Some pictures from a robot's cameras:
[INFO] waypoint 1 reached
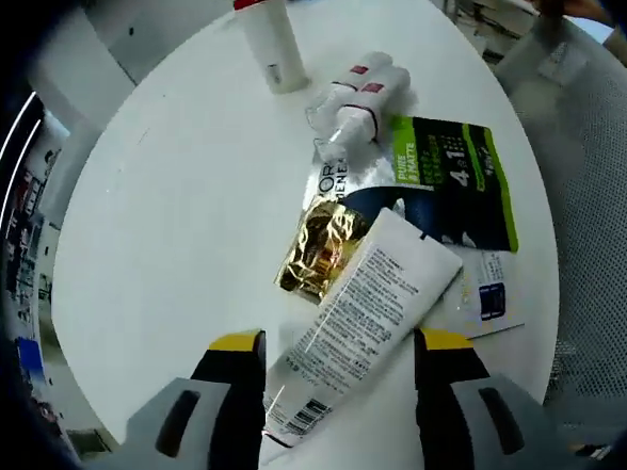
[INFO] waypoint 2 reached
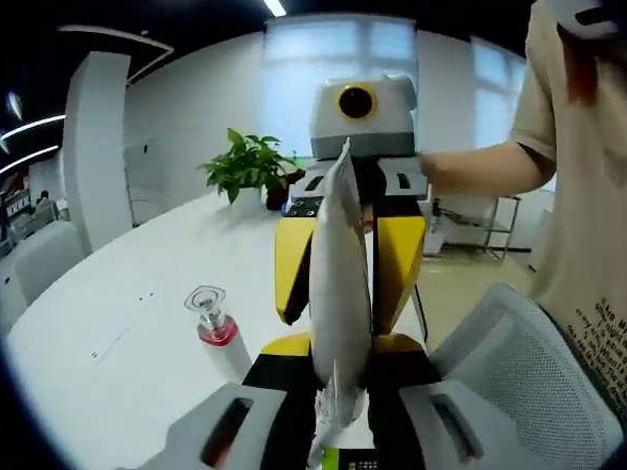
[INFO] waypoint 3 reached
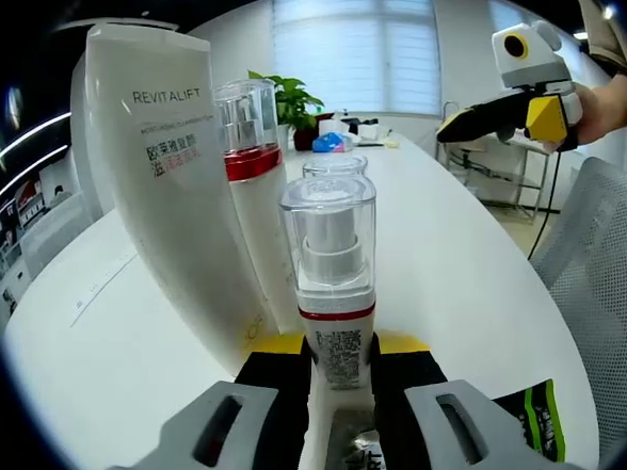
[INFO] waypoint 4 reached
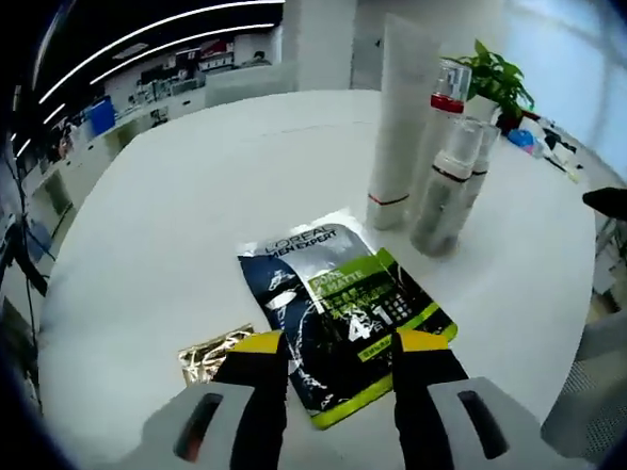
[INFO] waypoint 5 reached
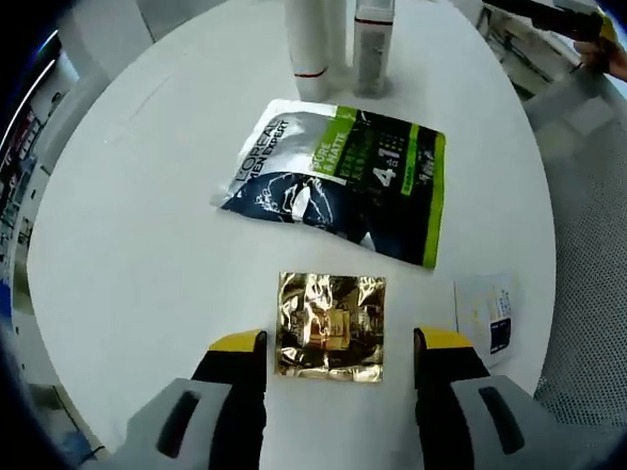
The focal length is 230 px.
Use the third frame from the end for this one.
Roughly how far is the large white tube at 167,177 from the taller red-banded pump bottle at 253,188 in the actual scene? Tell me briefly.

Around 2.1 inches.

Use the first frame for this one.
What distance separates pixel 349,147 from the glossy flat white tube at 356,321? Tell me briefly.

Close to 4.3 inches.

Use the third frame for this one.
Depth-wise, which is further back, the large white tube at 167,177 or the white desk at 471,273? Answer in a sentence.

The white desk is the farther one.

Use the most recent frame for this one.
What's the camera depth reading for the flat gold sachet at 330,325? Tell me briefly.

Roughly 4.8 inches from the viewpoint.

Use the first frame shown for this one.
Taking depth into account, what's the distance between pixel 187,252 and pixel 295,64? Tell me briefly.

About 8.4 inches, straight-line.

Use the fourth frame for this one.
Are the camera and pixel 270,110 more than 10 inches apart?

yes

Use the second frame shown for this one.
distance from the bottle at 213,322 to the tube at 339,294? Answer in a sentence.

It's about 6.7 inches.

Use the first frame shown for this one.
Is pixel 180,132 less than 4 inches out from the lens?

no

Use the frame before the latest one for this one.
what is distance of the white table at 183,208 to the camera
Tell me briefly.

Around 9.9 inches.

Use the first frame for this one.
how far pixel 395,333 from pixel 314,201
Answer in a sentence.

My estimate is 3.8 inches.

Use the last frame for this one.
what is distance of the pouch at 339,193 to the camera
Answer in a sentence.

It's about 5.6 inches away.

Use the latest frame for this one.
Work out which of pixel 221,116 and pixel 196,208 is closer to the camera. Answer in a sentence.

Pixel 196,208 sits closer.

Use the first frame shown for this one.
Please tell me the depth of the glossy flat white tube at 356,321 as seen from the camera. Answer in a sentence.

It's about 4.2 inches away.

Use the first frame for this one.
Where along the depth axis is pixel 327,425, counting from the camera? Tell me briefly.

4.2 inches.

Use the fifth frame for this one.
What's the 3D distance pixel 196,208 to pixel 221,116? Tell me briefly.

Estimated: 4.1 inches.

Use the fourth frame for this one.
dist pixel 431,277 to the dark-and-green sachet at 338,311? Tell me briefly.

roughly 3.4 inches

